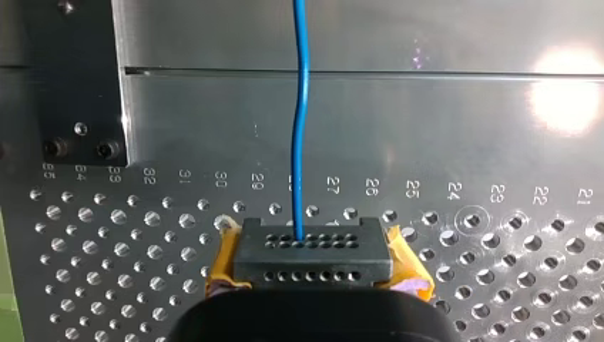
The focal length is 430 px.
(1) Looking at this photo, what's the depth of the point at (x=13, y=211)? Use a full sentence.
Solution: From the viewpoint of this photo, the point at (x=13, y=211) is 25.2 centimeters away.
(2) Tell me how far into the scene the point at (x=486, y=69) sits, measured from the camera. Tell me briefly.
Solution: The camera depth at the point at (x=486, y=69) is 19.6 centimeters.
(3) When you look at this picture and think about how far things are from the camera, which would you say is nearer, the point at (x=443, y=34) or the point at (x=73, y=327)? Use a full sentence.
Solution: Of the point at (x=443, y=34) and the point at (x=73, y=327), the camera is closer to the point at (x=443, y=34).
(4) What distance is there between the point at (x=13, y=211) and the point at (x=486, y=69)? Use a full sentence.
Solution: The point at (x=13, y=211) and the point at (x=486, y=69) are 26.8 centimeters apart.
